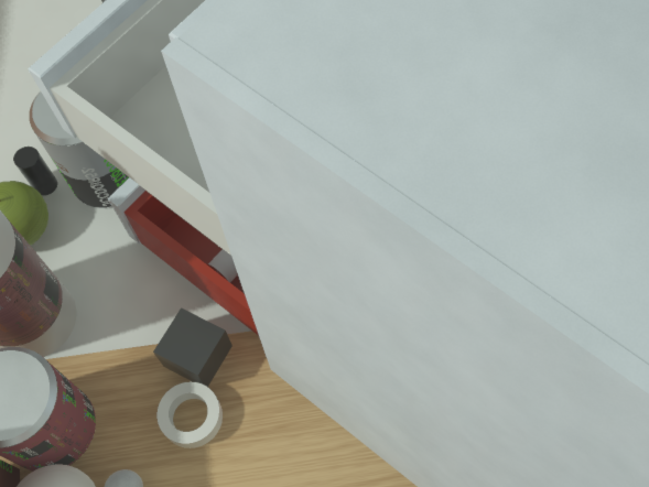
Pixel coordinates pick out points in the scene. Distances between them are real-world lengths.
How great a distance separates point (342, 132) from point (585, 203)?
3.65 inches

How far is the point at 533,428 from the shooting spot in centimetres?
39.1

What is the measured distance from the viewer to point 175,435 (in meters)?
0.716

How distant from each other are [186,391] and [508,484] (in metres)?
0.317

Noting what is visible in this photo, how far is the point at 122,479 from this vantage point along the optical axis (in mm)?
694

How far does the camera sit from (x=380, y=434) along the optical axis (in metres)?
0.646

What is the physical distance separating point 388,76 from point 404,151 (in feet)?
0.111

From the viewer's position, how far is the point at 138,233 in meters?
0.769

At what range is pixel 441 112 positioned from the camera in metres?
0.330

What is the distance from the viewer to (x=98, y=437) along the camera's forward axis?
737 millimetres

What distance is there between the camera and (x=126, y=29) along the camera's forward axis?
23.63 inches

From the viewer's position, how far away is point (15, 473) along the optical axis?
719 millimetres

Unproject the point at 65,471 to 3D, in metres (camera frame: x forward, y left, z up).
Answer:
(0.676, 0.195, -0.172)

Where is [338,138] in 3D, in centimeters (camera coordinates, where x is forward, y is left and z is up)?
(32.7, -0.5, 3.9)

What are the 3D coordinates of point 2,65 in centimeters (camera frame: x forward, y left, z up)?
(89.8, 32.3, 17.9)
